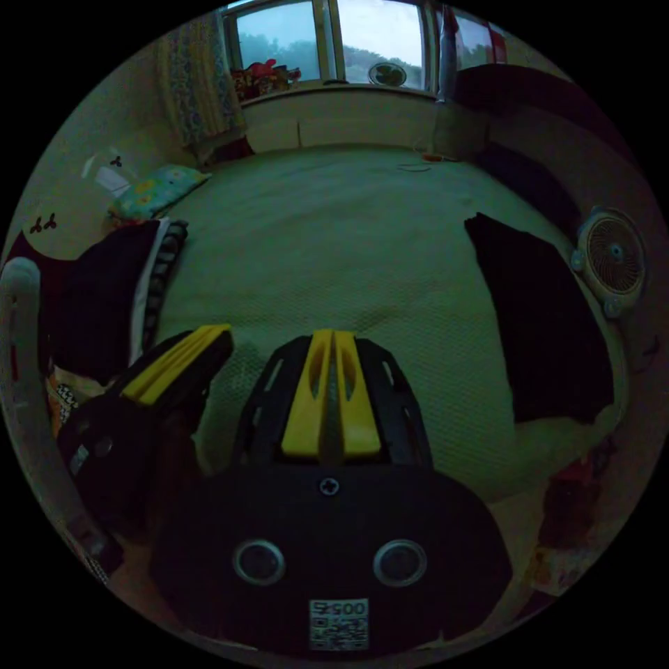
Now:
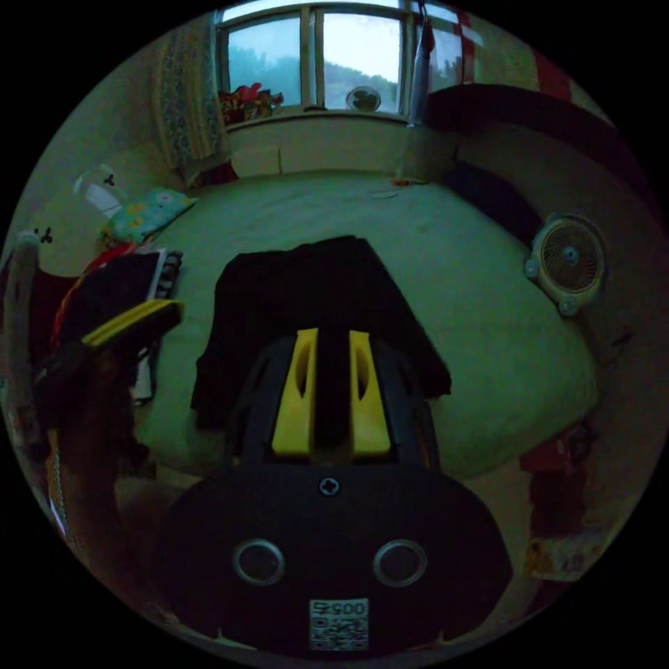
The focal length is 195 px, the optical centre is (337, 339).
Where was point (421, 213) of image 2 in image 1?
[458, 190]
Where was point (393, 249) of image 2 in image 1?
[433, 223]
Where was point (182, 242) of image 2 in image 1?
[192, 216]
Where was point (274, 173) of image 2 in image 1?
[294, 147]
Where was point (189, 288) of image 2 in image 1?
[194, 263]
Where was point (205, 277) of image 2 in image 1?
[213, 249]
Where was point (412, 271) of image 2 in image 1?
[457, 248]
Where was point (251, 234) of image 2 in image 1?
[267, 203]
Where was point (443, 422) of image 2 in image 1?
[498, 438]
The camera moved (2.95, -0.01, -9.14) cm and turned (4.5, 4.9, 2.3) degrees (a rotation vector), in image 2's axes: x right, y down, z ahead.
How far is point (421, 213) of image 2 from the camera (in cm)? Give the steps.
Match in image 1: (458, 190)
Lens distortion: too large to triangulate
Depth ≈ 76.6 cm
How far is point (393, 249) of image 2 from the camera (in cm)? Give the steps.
Match in image 1: (433, 223)
Lens distortion: too large to triangulate
Depth ≈ 57.0 cm
